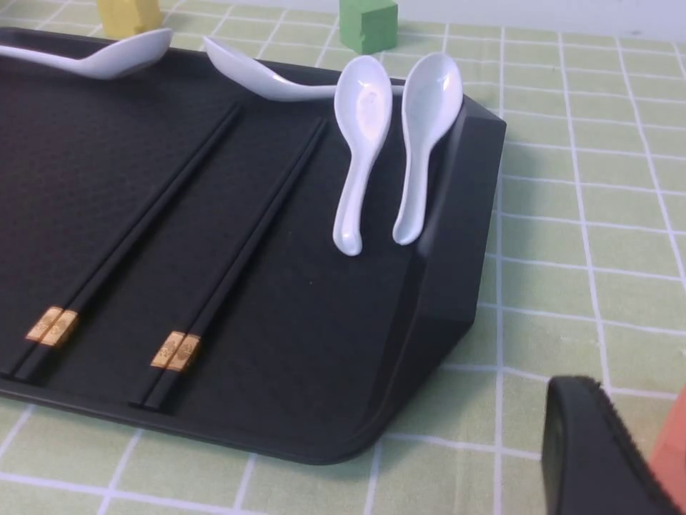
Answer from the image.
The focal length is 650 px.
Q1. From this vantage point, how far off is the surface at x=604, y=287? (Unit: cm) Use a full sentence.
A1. The surface at x=604, y=287 sits 30.3 centimeters from the camera.

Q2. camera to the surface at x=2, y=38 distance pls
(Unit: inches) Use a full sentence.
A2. The surface at x=2, y=38 has a depth from the camera of 17.6 inches.

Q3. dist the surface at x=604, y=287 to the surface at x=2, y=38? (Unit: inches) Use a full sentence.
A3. Taking depth into account, the surface at x=604, y=287 and the surface at x=2, y=38 are 16.3 inches apart.

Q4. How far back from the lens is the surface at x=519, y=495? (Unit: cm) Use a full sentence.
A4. The surface at x=519, y=495 sits 23.0 centimeters from the camera.

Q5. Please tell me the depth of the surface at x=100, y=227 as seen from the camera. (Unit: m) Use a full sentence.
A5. The depth of the surface at x=100, y=227 is 0.334 meters.

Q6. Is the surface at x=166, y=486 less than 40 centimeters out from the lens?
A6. yep

